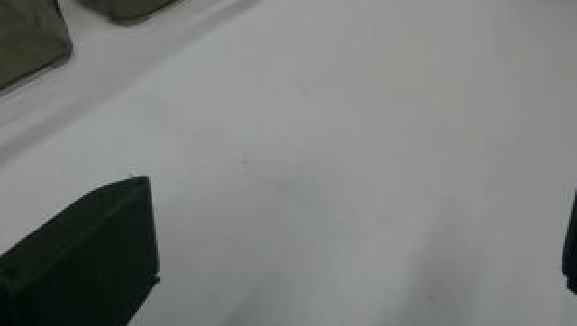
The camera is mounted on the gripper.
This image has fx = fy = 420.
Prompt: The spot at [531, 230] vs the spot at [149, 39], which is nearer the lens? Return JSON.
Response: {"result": "spot at [531, 230]"}

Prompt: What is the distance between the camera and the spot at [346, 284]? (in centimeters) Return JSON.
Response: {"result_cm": 13.4}

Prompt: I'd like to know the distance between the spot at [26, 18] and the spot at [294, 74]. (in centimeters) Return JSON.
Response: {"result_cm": 10.9}

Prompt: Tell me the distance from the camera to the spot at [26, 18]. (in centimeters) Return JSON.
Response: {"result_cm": 16.7}

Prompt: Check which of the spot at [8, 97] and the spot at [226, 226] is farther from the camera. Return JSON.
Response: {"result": "spot at [8, 97]"}

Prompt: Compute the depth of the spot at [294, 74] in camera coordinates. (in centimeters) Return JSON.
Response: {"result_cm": 20.1}

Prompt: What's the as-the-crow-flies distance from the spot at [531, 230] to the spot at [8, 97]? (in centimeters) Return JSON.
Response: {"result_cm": 21.2}

